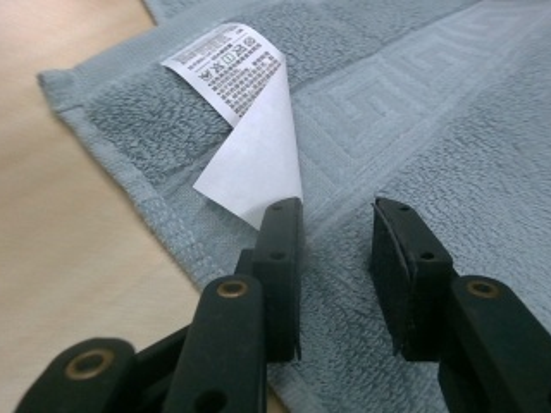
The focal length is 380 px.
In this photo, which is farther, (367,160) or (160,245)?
(367,160)

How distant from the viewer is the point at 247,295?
2.52 inches

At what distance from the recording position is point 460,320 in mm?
58

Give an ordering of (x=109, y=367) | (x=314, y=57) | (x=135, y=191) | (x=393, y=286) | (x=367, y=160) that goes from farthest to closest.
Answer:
(x=314, y=57) > (x=367, y=160) > (x=135, y=191) > (x=393, y=286) > (x=109, y=367)

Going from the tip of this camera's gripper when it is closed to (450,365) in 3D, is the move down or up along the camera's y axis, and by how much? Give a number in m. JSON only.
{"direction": "down", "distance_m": 0.020}

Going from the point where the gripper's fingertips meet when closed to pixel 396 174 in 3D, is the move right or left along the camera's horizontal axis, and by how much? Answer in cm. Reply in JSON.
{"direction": "right", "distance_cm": 2.2}

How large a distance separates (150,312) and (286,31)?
4.84 inches

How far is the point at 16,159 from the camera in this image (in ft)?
0.329

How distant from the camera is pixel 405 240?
7.5 centimetres

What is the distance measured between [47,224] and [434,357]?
104 mm

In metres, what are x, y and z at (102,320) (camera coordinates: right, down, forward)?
(-0.041, 0.027, 0.091)

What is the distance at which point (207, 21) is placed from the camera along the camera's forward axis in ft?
0.516

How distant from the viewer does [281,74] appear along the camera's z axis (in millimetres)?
129

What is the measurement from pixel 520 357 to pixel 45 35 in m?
0.170

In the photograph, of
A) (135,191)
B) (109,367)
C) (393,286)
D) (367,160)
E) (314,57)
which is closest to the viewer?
(109,367)

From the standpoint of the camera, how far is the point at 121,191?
3.89 inches

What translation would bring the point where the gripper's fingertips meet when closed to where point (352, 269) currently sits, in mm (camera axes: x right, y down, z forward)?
(2, 9, -16)

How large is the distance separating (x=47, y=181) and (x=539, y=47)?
8.55 inches

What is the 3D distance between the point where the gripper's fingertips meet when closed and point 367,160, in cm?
2.7

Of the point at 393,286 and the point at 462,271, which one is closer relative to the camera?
the point at 393,286

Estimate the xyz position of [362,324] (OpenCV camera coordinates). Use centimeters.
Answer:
(2.1, 2.9, 9.0)

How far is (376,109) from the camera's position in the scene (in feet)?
0.453

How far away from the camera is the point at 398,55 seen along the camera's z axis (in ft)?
0.531

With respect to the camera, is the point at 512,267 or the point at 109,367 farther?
the point at 512,267

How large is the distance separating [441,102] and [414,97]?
1.3cm

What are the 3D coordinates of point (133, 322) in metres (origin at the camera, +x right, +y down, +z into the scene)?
(-0.032, 0.026, 0.087)
